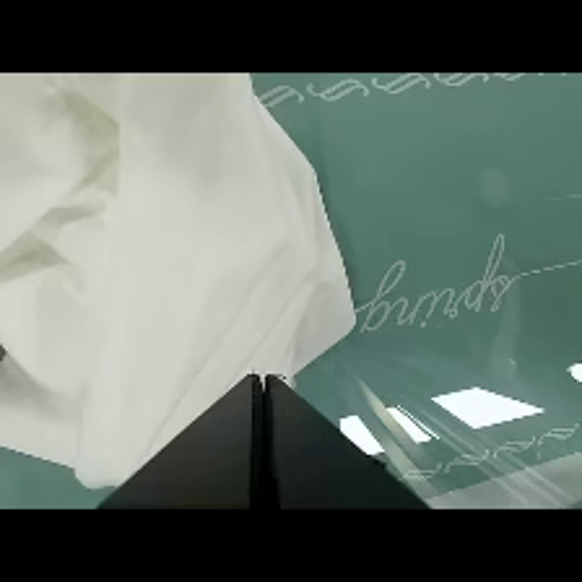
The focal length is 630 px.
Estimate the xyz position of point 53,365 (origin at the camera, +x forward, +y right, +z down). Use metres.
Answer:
(0.299, -0.105, 0.031)

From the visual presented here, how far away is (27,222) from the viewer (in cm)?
28.6

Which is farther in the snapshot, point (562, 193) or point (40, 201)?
point (562, 193)

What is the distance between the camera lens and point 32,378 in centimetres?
29.8

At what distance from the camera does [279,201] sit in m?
0.311

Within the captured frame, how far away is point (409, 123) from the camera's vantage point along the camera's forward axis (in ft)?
1.090

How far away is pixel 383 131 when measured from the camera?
0.329 meters

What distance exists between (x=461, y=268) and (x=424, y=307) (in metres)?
0.031

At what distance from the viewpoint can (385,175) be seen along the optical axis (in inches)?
13.17

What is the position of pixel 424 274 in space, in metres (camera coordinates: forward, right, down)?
(0.355, 0.087, -0.015)

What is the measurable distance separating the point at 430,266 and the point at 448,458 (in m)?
0.125

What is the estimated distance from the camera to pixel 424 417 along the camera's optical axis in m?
0.377

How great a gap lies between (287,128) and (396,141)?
0.062 m

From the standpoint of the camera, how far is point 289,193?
0.312m

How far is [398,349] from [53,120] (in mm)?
219

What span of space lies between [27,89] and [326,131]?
142mm

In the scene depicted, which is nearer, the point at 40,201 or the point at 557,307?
the point at 40,201

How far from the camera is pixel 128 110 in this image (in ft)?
0.934

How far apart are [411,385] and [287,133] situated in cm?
16.4

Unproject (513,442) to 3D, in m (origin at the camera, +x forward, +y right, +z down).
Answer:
(0.405, 0.157, 0.092)

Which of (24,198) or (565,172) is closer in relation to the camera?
(24,198)
